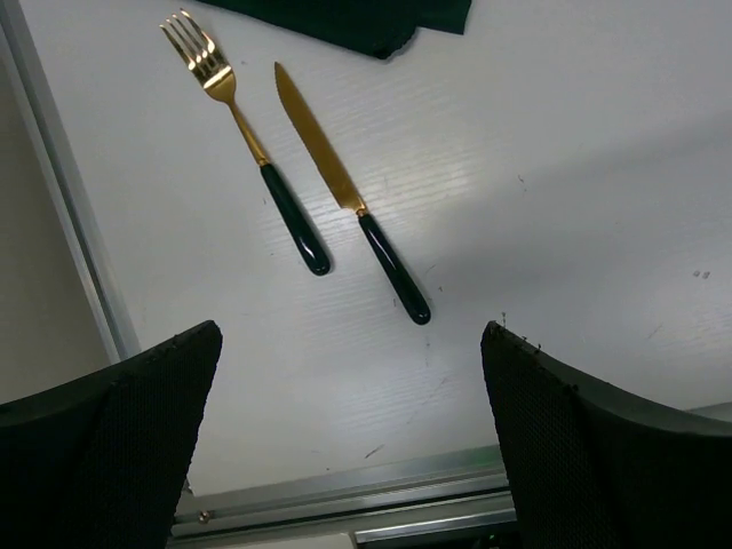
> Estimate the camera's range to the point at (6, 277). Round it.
The point at (6, 277) sits about 0.32 metres away.
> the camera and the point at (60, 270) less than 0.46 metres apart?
yes
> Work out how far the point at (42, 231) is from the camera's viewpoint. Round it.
It's roughly 0.35 metres from the lens.
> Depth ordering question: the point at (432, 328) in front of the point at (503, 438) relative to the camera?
no
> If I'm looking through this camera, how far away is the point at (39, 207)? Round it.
It's about 0.34 metres away.
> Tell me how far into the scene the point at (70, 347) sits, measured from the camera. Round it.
Close to 0.35 metres.
